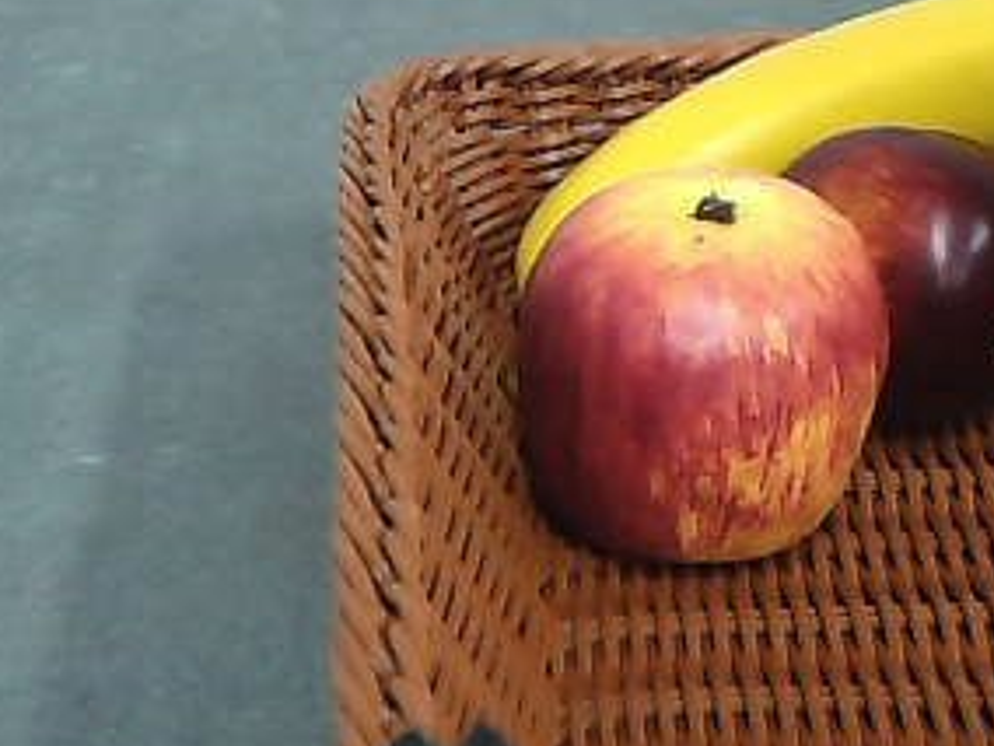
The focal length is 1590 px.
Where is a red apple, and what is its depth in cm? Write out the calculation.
Location: (698, 320)
Opposite edges: (703, 169), (703, 562)
Size in pixels = 562 - 169 = 393 px
Physical size: about 7.5 cm
Depth = focal length * physical size / size in pixels = 1590 * 7.5 / 393 = 30.3 cm
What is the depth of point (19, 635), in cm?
31.5
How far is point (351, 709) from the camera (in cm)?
21.3
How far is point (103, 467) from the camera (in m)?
0.363
